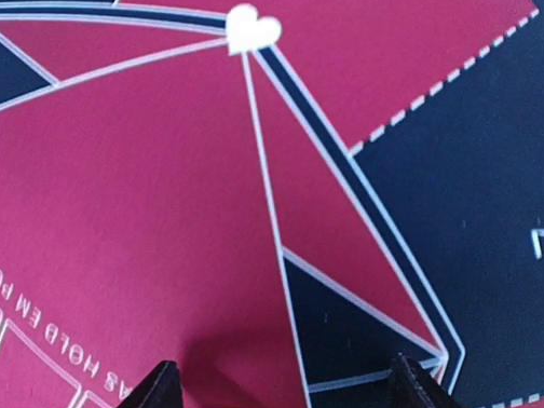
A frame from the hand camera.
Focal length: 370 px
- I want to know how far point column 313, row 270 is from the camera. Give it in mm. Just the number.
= 98
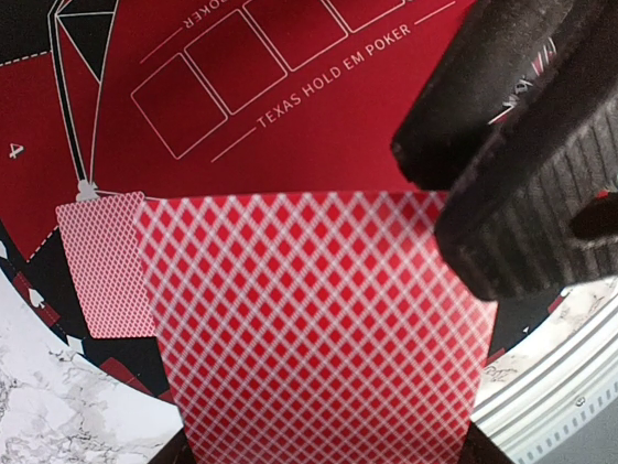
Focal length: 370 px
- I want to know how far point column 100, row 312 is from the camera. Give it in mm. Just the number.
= 207
